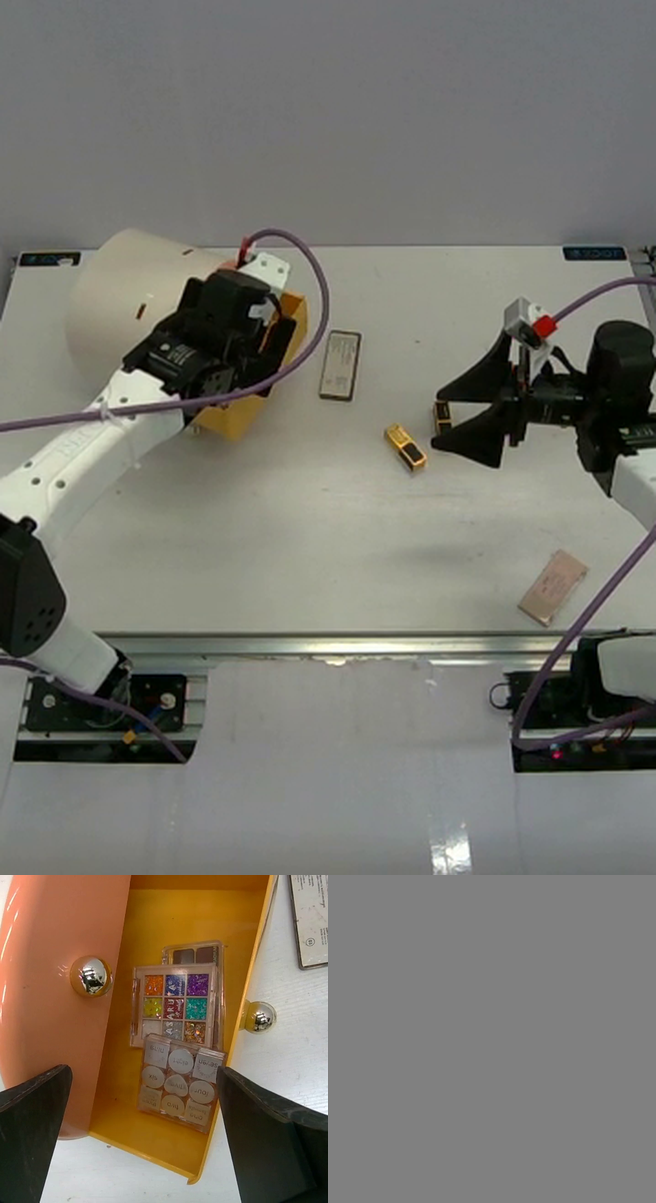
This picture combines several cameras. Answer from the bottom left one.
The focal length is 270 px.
Q: Where is the darker palette near [193, 951] left-right relative to the gripper fingers, and how far?
A: 3.9 centimetres right
Q: Align with the multicolour glitter palette near [174, 1005]: left or right?
A: Right
Q: How far does the hand have to reach forward to get level with the darker palette near [193, 951]?
A: 11.8 centimetres
Q: How far in the gripper's pointing direction does the multicolour glitter palette near [174, 1005] lie beyond the fingertips?
A: 8.3 centimetres
